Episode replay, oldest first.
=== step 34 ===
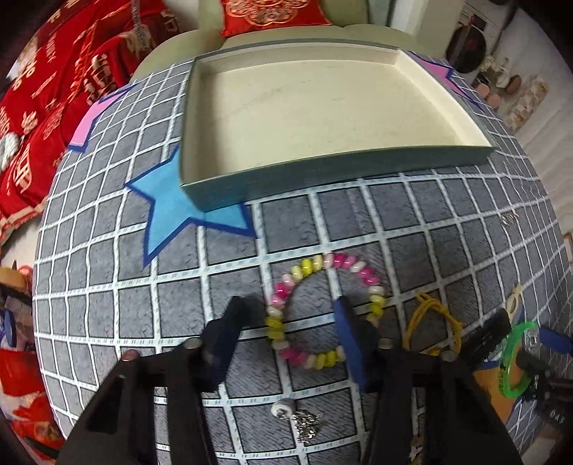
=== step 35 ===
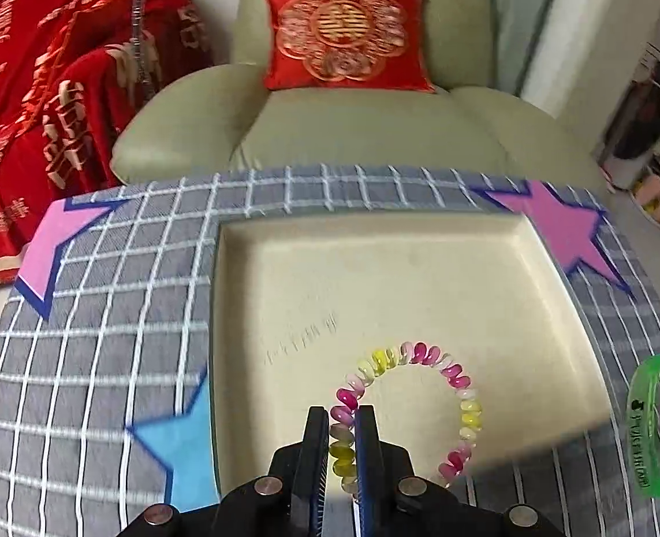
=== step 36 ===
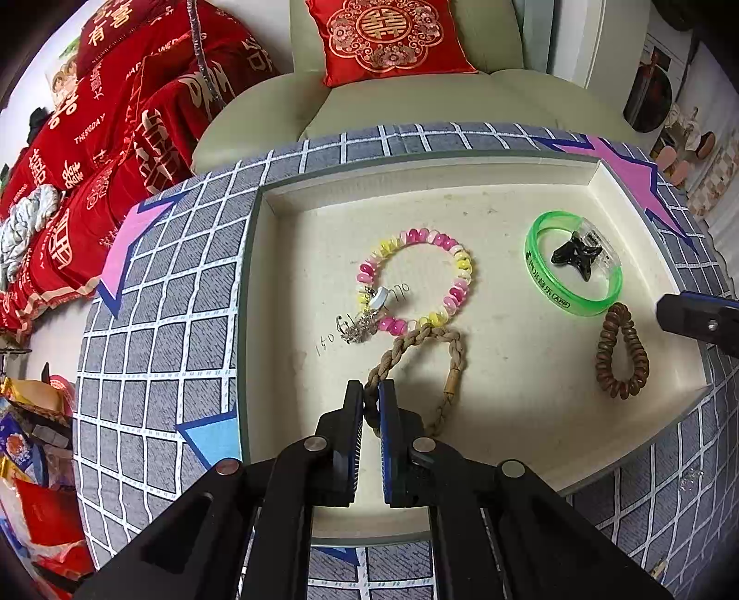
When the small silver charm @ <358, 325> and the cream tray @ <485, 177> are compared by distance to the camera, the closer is the small silver charm.
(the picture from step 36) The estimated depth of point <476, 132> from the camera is 9.2 in.
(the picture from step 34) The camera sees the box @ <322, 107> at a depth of 6.9 in.
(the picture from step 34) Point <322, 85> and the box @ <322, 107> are 1.7 in apart.
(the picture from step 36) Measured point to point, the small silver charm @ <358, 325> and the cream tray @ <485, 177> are 5.9 in apart.
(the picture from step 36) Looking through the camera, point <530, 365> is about 5.4 in away.
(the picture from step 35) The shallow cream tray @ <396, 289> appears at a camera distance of 11.2 in.
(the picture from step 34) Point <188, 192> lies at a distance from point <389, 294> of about 5.4 in.
